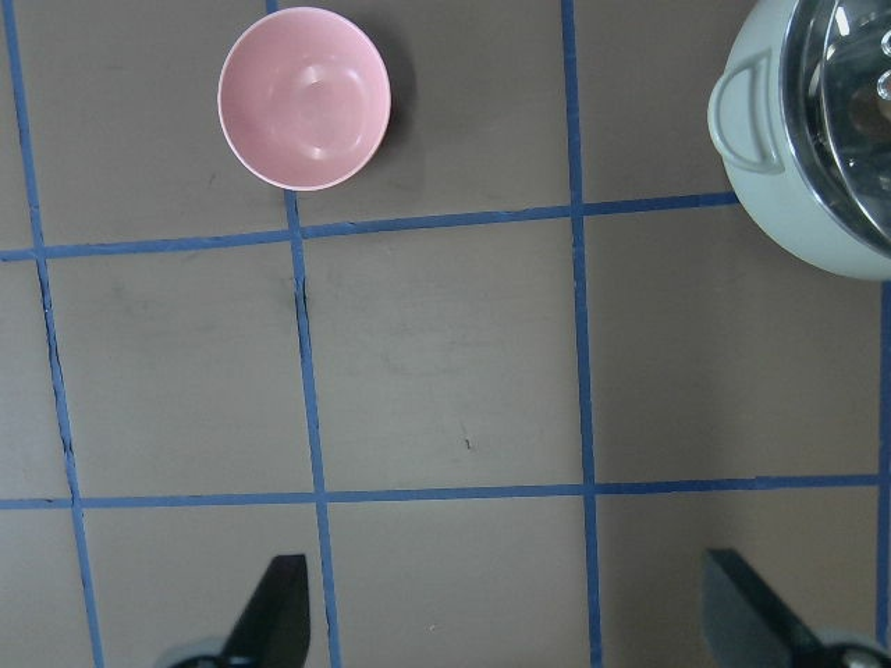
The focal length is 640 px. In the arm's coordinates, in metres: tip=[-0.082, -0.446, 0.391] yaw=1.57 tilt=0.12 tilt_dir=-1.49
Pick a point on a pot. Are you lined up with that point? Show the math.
Pot: at (799, 105)
Where the gripper would land: (519, 350)
Offset right in the image ≈ 0.168 m
Offset up in the image ≈ 0.166 m
Image right, in the arm's axes = (cos(yaw), sin(yaw)) = (cos(1.57), sin(1.57)) = (0.001, 1.000)
Image up, in the arm's axes = (-sin(yaw), cos(yaw)) = (-1.000, 0.001)
Move = offset right × image right + offset up × image up = 0.168 × (0.001, 1.000) + 0.166 × (-1.000, 0.001) = (-0.166, 0.168) m
Goal = tip + move = (-0.082, -0.446) + (-0.166, 0.168) = (-0.248, -0.278) m
Distance to move = √((-0.166)² + 0.168²) = 0.236 m
Lined up (within 0.02 m)? 0.236 ≥ 0.02, so no
